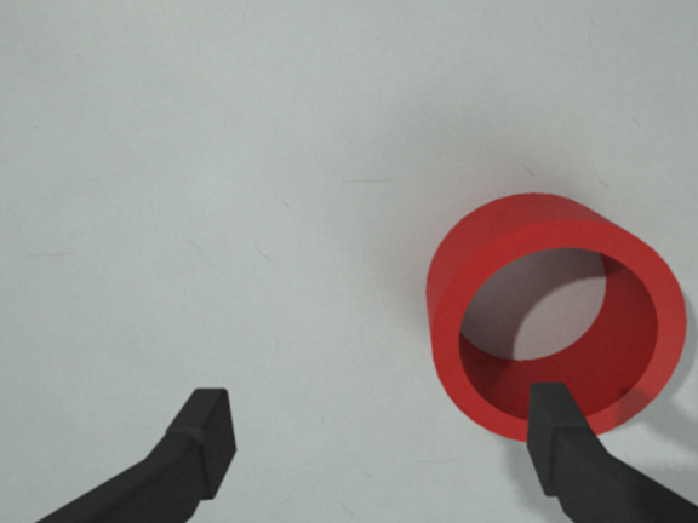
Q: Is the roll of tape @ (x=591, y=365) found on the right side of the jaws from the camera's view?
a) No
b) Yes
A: b)
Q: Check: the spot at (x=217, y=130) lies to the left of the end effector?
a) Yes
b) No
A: a)
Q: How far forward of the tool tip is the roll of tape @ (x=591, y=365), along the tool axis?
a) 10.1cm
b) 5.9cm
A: a)
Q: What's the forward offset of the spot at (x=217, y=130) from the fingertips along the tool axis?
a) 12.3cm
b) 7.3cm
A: a)
